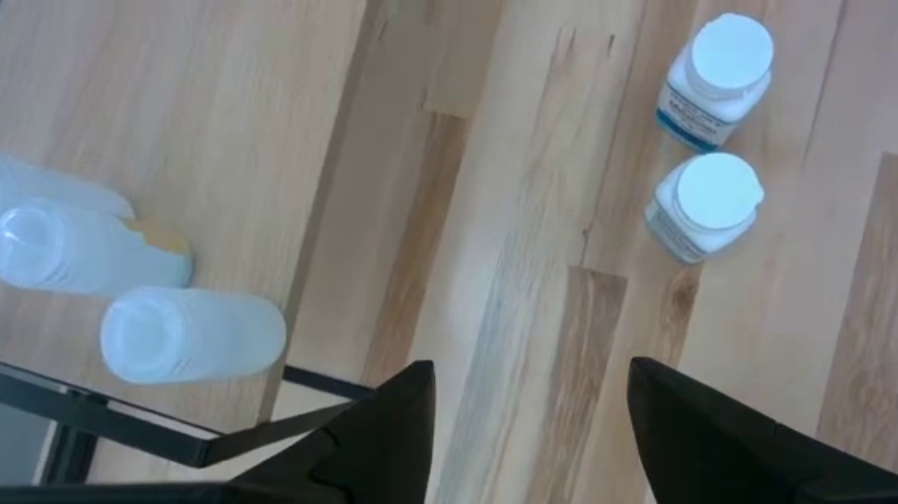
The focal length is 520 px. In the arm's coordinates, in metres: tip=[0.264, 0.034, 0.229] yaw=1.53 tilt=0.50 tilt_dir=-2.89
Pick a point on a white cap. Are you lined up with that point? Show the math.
White cap: pixel (719, 183)
Going straight down, the gripper lands at: (556, 367)
Offset right in the picture ≈ 0.085 m
Offset up in the picture ≈ 0.093 m
Picture right, in the arm's axes = (cos(yaw), sin(yaw)) = (cos(1.53), sin(1.53)) = (0.041, 0.999)
Picture up, in the arm's axes = (-sin(yaw), cos(yaw)) = (-0.999, 0.041)
Move = offset right · picture right + offset up · picture up = 0.085 · (0.041, 0.999) + 0.093 · (-0.999, 0.041) = (-0.089, 0.089) m
Goal = tip + move = (0.264, 0.034) + (-0.089, 0.089) = (0.175, 0.123) m
Length of the move = √((-0.089)² + 0.089²) = 0.126 m
Lined up (within 0.02 m)? 0.126 ≥ 0.02, so no
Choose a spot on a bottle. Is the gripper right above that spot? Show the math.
Bottle: pixel (719, 74)
Going straight down, the gripper lands at: (556, 367)
Offset right in the picture ≈ 0.088 m
Offset up in the picture ≈ 0.150 m
Picture right, in the arm's axes = (cos(yaw), sin(yaw)) = (cos(1.53), sin(1.53)) = (0.041, 0.999)
Picture up, in the arm's axes = (-sin(yaw), cos(yaw)) = (-0.999, 0.041)
Move = offset right · picture right + offset up · picture up = 0.088 · (0.041, 0.999) + 0.150 · (-0.999, 0.041) = (-0.146, 0.094) m
Goal = tip + move = (0.264, 0.034) + (-0.146, 0.094) = (0.118, 0.128) m
Length of the move = √((-0.146)² + 0.094²) = 0.174 m
Lined up (within 0.02 m)? 0.174 ≥ 0.02, so no
